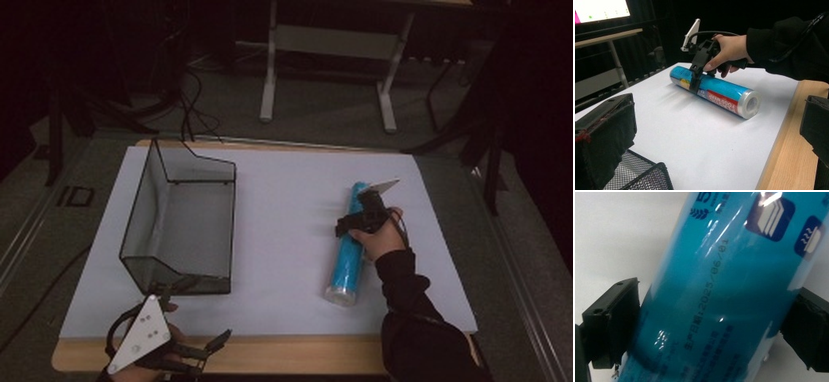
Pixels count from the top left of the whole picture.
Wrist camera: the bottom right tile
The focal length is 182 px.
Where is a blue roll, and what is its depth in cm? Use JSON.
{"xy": [726, 285], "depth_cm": 5.7}
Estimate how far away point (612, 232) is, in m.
0.13
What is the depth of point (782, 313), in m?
0.06
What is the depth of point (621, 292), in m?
0.08
